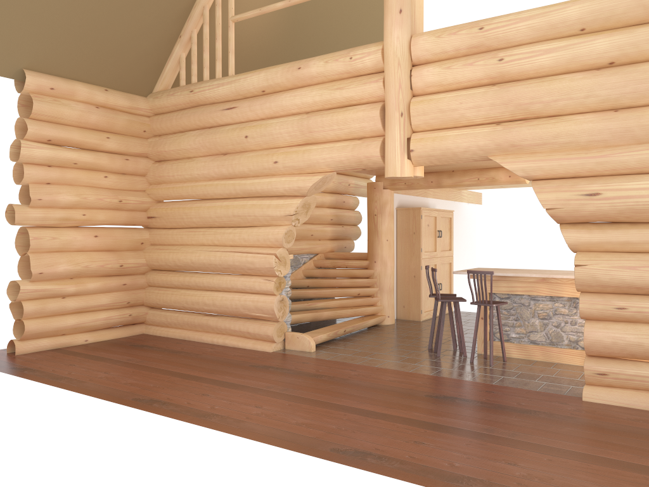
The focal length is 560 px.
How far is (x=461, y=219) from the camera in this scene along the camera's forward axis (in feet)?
50.6

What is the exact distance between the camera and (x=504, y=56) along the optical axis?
677 centimetres

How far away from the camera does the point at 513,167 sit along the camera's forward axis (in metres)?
6.68

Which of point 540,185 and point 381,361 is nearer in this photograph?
point 540,185

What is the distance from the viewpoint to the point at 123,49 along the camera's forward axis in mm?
9505

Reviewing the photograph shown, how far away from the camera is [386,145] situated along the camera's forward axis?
24.7ft

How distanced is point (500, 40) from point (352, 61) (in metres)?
2.07

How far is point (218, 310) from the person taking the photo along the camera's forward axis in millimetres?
9426

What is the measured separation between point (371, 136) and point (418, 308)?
202 inches

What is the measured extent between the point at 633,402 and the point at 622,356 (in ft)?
1.61

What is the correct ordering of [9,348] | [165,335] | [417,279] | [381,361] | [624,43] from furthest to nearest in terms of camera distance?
[417,279], [165,335], [9,348], [381,361], [624,43]

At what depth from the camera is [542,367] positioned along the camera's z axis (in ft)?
25.3

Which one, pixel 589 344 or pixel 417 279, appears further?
pixel 417 279

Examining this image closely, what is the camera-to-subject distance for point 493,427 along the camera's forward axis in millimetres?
5311

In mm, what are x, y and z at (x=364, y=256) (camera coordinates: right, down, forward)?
(829, 272, 11765)

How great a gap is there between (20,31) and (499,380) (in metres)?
8.28

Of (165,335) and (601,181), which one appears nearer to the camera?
(601,181)

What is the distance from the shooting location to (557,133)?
637 centimetres

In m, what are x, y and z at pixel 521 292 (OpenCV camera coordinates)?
(2.89, 0.72, 8.26)

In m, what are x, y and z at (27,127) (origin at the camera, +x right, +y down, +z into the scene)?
(-4.70, -1.84, 8.90)

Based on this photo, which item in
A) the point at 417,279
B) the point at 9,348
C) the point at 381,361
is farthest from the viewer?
the point at 417,279

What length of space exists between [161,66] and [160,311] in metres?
4.49

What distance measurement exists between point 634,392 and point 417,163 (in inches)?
145
